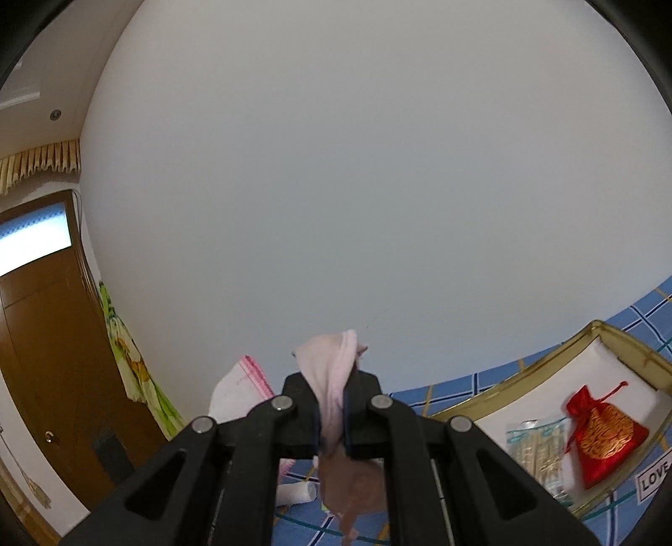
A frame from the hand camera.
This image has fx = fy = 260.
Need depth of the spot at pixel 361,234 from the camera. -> 14.5in
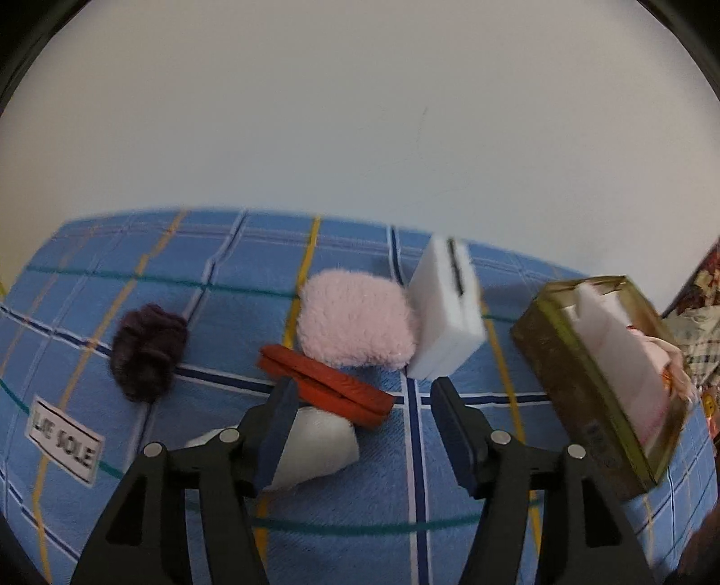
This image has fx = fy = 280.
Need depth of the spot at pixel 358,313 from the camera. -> 6.5in
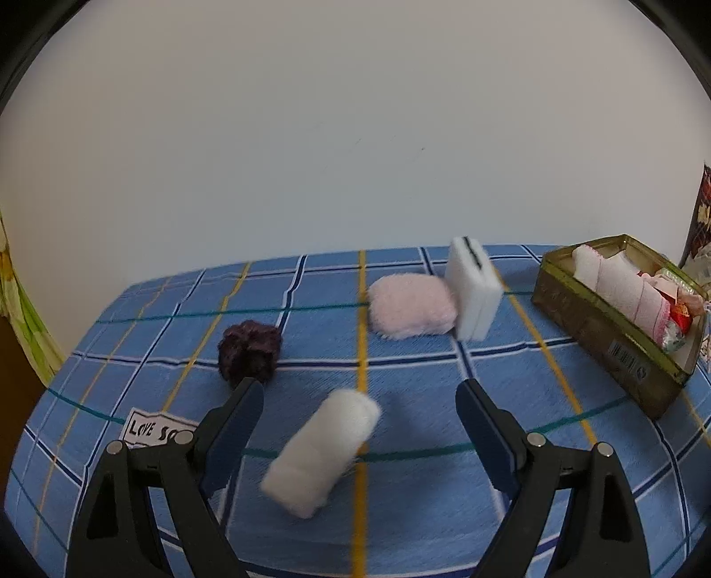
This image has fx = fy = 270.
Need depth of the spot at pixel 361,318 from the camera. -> 10.3in
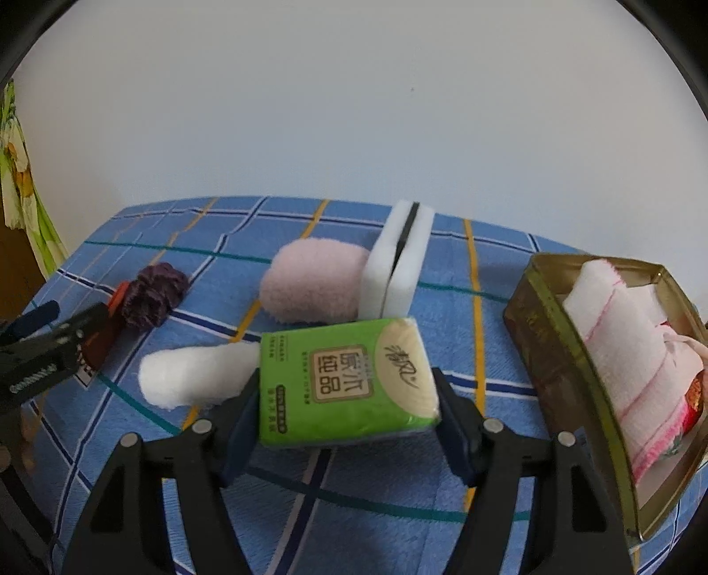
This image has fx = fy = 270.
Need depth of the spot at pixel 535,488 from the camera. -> 2.2in
